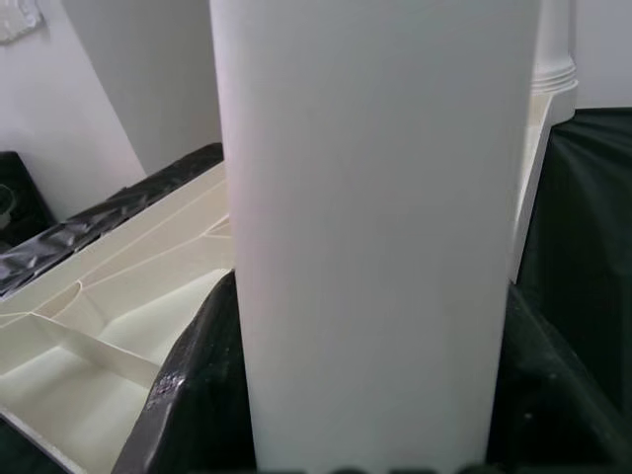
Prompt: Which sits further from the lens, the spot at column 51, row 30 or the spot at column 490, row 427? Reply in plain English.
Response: From the camera's viewpoint, the farther of the spot at column 490, row 427 and the spot at column 51, row 30 is the spot at column 51, row 30.

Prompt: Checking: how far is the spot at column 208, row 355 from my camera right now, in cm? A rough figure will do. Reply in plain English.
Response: The spot at column 208, row 355 appears at a camera distance of 6 cm.

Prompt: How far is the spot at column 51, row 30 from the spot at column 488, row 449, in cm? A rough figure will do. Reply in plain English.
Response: The straight-line distance between the spot at column 51, row 30 and the spot at column 488, row 449 is 112 cm.

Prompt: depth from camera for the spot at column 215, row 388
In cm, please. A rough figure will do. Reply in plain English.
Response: The spot at column 215, row 388 appears at a camera distance of 6 cm.

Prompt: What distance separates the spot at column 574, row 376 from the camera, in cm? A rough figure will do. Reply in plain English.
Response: Relative to the camera, the spot at column 574, row 376 sits at a depth of 6 cm.

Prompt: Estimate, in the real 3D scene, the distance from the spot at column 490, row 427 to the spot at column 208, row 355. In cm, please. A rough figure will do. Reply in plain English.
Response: The distance separating the spot at column 490, row 427 and the spot at column 208, row 355 is roughly 4 cm.

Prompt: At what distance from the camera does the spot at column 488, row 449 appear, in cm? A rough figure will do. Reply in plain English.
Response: The distance from the camera to the spot at column 488, row 449 is 6 cm.

